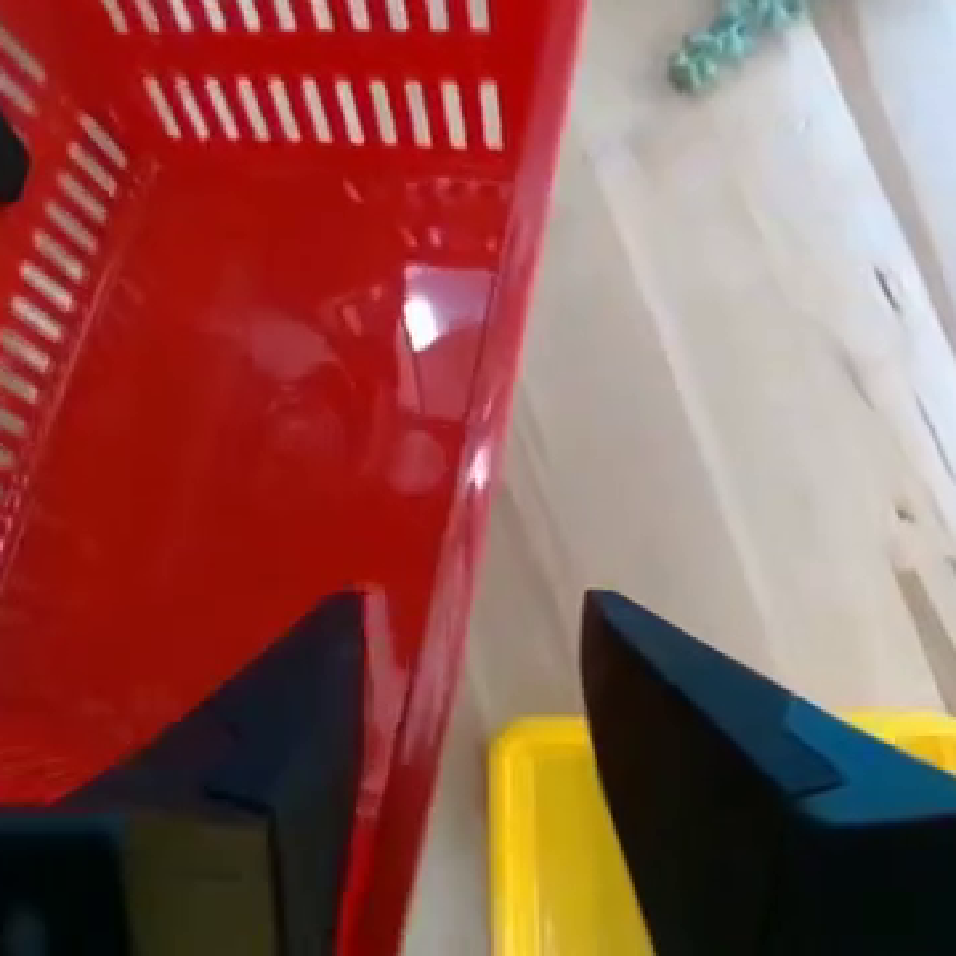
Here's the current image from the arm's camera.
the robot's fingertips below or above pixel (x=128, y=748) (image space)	Above.
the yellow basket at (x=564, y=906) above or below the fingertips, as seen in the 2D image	Below.
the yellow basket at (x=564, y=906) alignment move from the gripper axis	Right: 0.037 m and down: 0.148 m.
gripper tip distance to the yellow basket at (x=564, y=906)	0.180 m.
